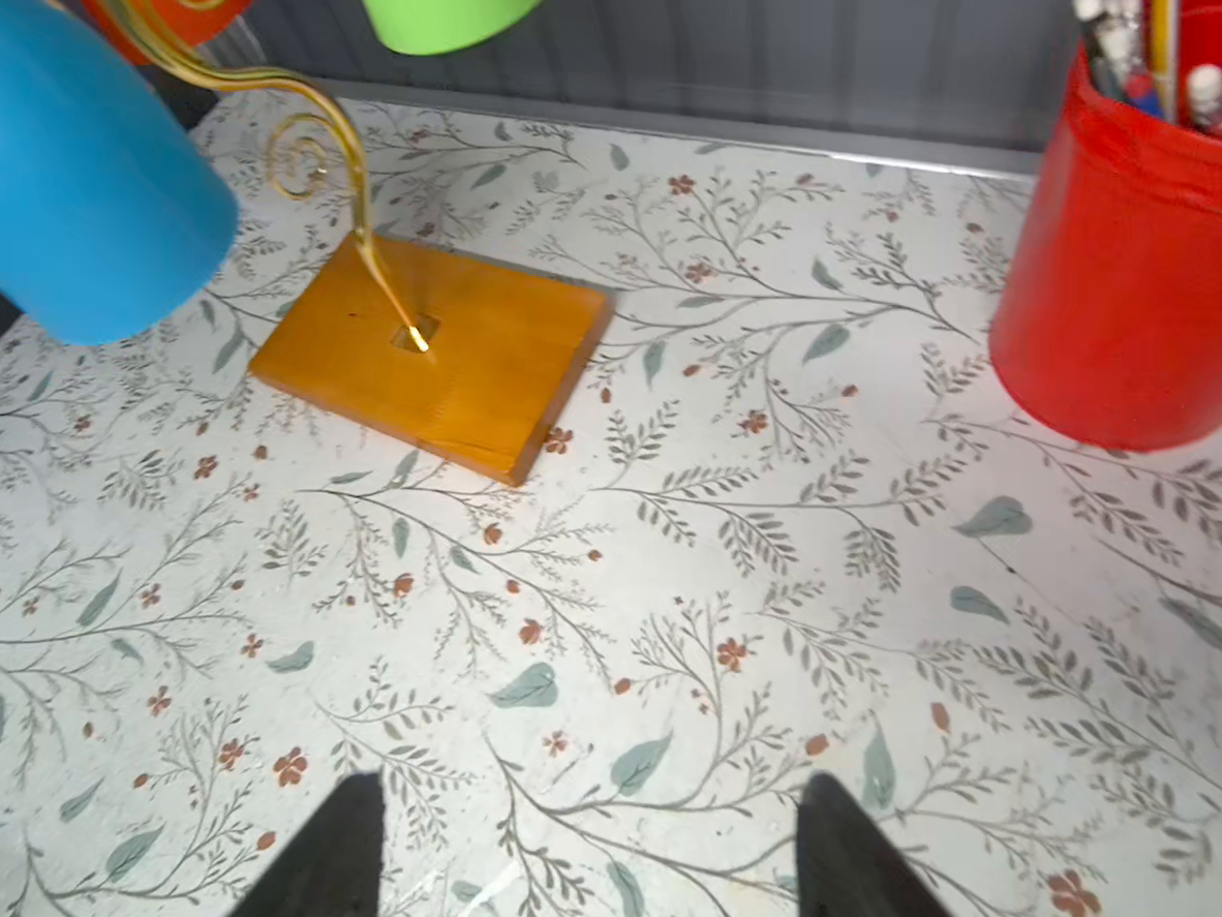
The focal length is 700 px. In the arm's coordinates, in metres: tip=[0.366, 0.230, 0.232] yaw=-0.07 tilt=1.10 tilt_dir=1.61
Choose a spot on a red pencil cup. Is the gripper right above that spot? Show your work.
Red pencil cup: at (1194, 245)
Spot straight below the gripper: (712, 897)
Gap right in the picture ≈ 0.185 m
Gap up in the picture ≈ 0.157 m
Picture right, in the arm's axes = (cos(yaw), sin(yaw)) = (cos(-0.07), sin(-0.07)) = (0.998, -0.070)
Picture up, in the arm's axes = (-sin(yaw), cos(yaw)) = (0.070, 0.998)
Move = gap right × picture right + gap up × picture up = 0.185 × (0.998, -0.070) + 0.157 × (0.070, 0.998) = (0.196, 0.144) m
Target = tip + move = (0.366, 0.230) + (0.196, 0.144) = (0.562, 0.374) m
Length of the move = √(0.196² + 0.144²) = 0.243 m
Lined up (within 0.02 m)? 0.243 ≥ 0.02, so no
